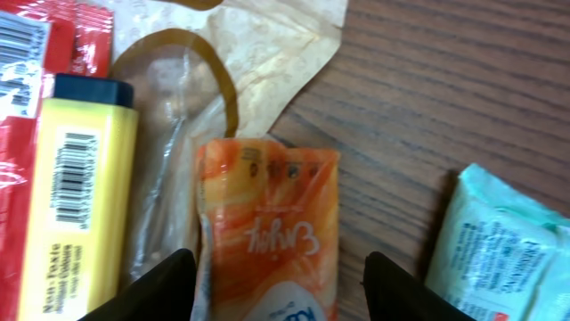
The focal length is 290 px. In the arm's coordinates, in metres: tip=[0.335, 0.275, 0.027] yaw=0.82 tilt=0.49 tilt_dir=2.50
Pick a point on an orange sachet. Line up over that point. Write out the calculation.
Orange sachet: at (268, 188)
Going straight down, the gripper lands at: (281, 265)
Gap right in the image ≈ -0.004 m
Gap up in the image ≈ 0.025 m
Image right, in the arm's axes = (cos(yaw), sin(yaw)) = (cos(0.82), sin(0.82)) = (0.682, 0.731)
Image up, in the arm's axes = (-sin(yaw), cos(yaw)) = (-0.731, 0.682)
Move = gap right × image right + gap up × image up = -0.004 × (0.682, 0.731) + 0.025 × (-0.731, 0.682) = (-0.021, 0.014) m
Target = tip + move = (0.335, 0.275) + (-0.021, 0.014) = (0.314, 0.289) m
Length of the move = √((-0.021)² + 0.014²) = 0.025 m
Lined up to begin with (within 0.02 m)? 0.025 ≥ 0.02, so no
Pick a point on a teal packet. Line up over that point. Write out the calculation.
Teal packet: at (500, 271)
Going straight down, the gripper lands at: (281, 265)
Gap right in the image ≈ 0.076 m
Gap up in the image ≈ -0.004 m
Image right, in the arm's axes = (cos(yaw), sin(yaw)) = (cos(0.82), sin(0.82)) = (0.682, 0.731)
Image up, in the arm's axes = (-sin(yaw), cos(yaw)) = (-0.731, 0.682)
Move = gap right × image right + gap up × image up = 0.076 × (0.682, 0.731) + (-0.004) × (-0.731, 0.682) = (0.055, 0.053) m
Target = tip + move = (0.335, 0.275) + (0.055, 0.053) = (0.390, 0.328) m
Length of the move = √(0.055² + 0.053²) = 0.076 m
Lined up to begin with (within 0.02 m)? 0.076 ≥ 0.02, so no
